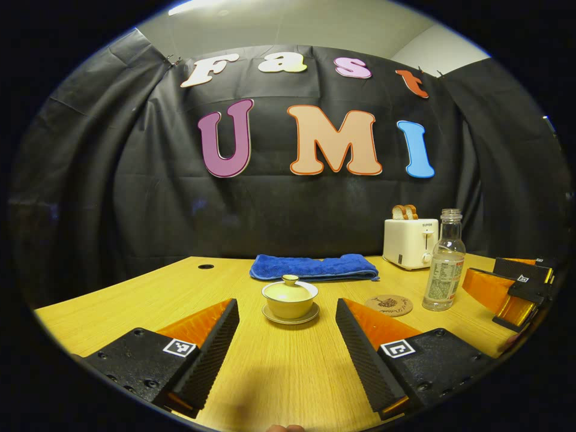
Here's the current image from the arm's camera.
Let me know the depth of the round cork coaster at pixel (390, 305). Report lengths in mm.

260 mm

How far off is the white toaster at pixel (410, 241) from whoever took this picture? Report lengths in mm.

430 mm

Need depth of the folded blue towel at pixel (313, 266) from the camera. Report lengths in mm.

459 mm

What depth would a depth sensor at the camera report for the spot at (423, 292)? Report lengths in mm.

287 mm

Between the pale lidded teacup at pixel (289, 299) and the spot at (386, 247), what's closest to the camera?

the pale lidded teacup at pixel (289, 299)

